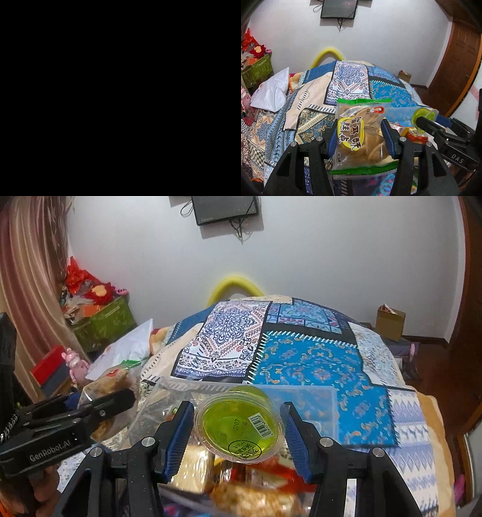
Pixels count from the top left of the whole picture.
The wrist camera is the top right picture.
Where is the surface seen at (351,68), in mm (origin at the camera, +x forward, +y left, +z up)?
(434, 52, 141)

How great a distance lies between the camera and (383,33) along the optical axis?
1007mm

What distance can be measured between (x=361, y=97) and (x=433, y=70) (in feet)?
6.962

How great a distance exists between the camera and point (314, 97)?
0.978 feet

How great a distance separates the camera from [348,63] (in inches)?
18.71

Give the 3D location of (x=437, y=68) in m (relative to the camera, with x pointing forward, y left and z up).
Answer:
(1.462, -1.661, 0.630)

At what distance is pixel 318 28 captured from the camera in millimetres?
805

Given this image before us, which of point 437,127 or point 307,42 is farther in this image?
point 307,42

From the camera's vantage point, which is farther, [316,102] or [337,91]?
[337,91]

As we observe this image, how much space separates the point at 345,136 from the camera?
0.089 meters

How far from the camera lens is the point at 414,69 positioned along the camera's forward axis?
1.489 meters

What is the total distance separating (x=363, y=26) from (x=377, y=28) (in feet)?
0.591

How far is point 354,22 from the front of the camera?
858 millimetres

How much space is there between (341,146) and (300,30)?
134.1cm

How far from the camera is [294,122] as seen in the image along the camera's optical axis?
217 millimetres

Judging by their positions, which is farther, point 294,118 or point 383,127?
point 294,118

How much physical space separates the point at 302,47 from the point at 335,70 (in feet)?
3.174

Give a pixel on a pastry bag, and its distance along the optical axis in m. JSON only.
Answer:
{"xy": [361, 135], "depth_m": 0.093}
